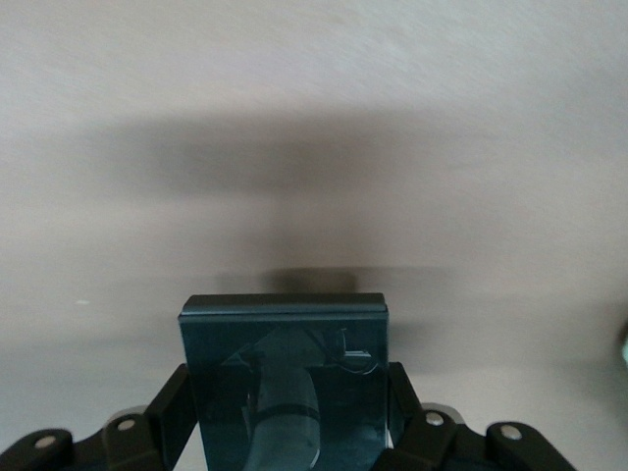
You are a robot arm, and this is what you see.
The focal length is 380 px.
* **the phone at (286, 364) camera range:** 13.4 cm
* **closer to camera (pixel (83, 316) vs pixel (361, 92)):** Pixel (361, 92)
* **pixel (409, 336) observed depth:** 17.0 cm
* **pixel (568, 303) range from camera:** 15.8 cm
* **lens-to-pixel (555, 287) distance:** 15.6 cm
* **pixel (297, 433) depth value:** 14.0 cm
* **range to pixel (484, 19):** 12.5 cm
